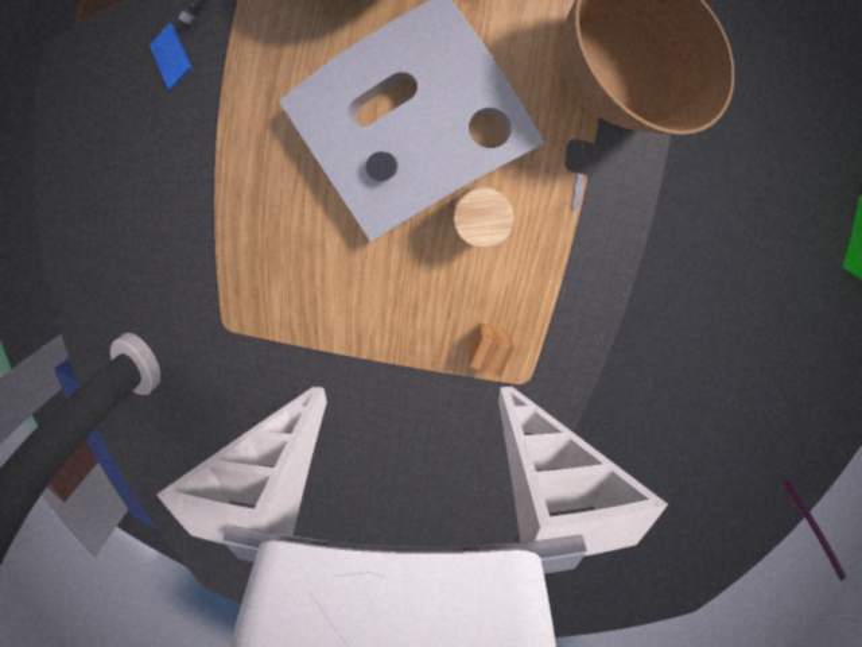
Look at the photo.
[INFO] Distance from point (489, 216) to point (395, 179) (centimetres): 7.5
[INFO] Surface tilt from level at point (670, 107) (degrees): 76
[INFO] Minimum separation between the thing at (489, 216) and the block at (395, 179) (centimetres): 0.4
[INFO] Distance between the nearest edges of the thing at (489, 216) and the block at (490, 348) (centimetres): 7.9
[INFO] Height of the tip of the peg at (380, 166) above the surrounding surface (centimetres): 0.9
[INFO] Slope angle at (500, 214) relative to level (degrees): 0
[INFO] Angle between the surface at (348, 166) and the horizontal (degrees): 0
